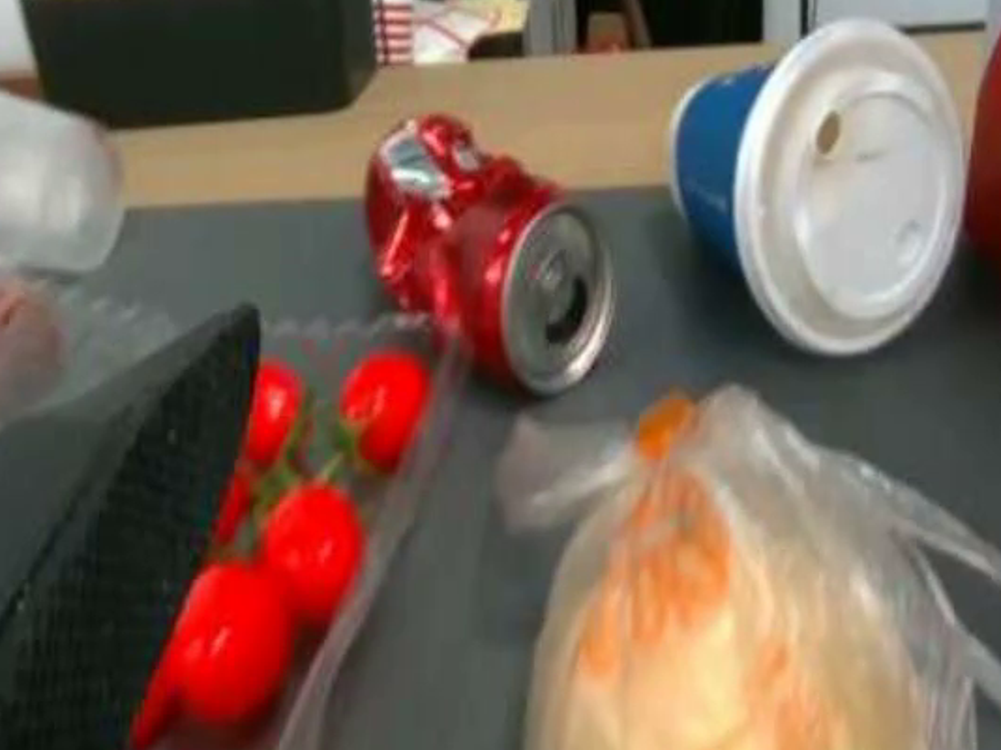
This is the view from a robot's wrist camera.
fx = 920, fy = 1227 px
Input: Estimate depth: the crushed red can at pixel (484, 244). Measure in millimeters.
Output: From where the picture was taken, the crushed red can at pixel (484, 244) is about 323 mm away.
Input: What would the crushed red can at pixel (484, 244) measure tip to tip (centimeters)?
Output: The longest side of the crushed red can at pixel (484, 244) is approximately 12.6 cm.
